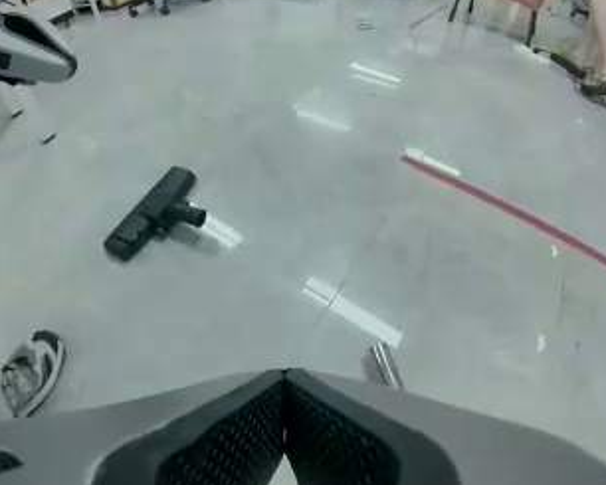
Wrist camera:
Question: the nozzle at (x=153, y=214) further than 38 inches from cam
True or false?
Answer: false

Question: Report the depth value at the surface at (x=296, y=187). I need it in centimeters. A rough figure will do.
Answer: Approximately 66 centimeters.

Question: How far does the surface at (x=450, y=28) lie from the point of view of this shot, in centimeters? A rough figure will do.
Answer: Roughly 142 centimeters from the viewpoint.

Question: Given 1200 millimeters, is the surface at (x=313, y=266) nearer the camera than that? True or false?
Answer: true

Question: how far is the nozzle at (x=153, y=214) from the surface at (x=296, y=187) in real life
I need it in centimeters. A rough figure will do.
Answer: The distance is about 31 centimeters.

